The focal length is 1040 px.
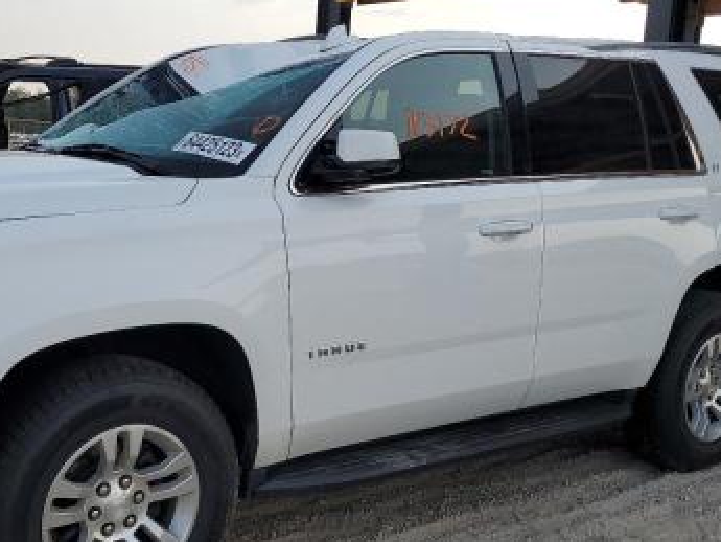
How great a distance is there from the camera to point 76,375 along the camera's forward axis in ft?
9.60

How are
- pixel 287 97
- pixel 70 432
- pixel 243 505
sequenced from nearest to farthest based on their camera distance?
pixel 70 432, pixel 287 97, pixel 243 505

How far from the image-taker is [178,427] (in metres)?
3.08

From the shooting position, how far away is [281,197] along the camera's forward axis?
3.34 metres

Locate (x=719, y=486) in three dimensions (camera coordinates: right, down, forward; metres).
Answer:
(1.63, 0.98, 4.87)

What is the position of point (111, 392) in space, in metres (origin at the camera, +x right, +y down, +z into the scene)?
(-0.71, 0.35, 2.92)

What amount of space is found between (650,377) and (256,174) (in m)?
2.33

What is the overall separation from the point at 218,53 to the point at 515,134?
1249 millimetres

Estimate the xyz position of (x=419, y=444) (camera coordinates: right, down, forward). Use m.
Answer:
(0.21, 0.65, 3.87)

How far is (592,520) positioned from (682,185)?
4.94 ft

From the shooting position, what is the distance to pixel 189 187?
10.6ft

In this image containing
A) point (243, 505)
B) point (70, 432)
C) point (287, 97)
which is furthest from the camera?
point (243, 505)

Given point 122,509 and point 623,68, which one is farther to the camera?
point 623,68

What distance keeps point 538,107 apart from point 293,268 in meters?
1.44

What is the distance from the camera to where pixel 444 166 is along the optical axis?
12.7 ft

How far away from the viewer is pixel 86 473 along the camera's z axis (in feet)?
9.92

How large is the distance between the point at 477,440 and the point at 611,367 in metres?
0.81

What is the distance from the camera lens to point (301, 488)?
3.43m

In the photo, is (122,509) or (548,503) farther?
(548,503)

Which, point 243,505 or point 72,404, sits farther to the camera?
point 243,505

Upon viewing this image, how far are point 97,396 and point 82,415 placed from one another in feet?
0.23

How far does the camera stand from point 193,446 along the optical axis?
312 centimetres

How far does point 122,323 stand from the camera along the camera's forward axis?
9.67 feet
